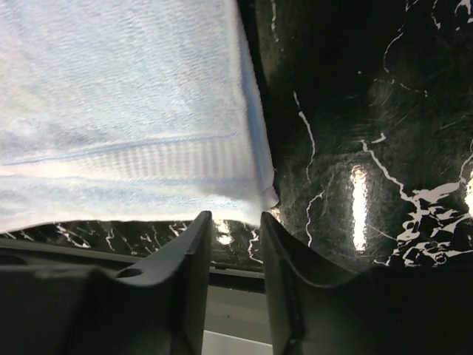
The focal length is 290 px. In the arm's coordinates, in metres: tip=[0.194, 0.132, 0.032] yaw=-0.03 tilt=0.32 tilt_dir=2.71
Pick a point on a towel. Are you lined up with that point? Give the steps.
Towel: pixel (131, 112)
Going straight down, the gripper lands at: (251, 181)
Offset right in the picture ≈ -0.070 m
Offset up in the picture ≈ 0.035 m
Picture right, in the arm's axes = (cos(yaw), sin(yaw)) = (cos(-0.03), sin(-0.03)) = (1.000, -0.030)
Picture up, in the arm's axes = (-sin(yaw), cos(yaw)) = (0.030, 1.000)
Move = offset right × picture right + offset up × picture up = -0.070 × (1.000, -0.030) + 0.035 × (0.030, 1.000) = (-0.069, 0.037) m
New position = tip + move = (0.194, 0.132) + (-0.069, 0.037) = (0.125, 0.169) m
Length of the move = √((-0.069)² + 0.037²) = 0.078 m
Lined up (within 0.02 m)? 0.078 ≥ 0.02, so no
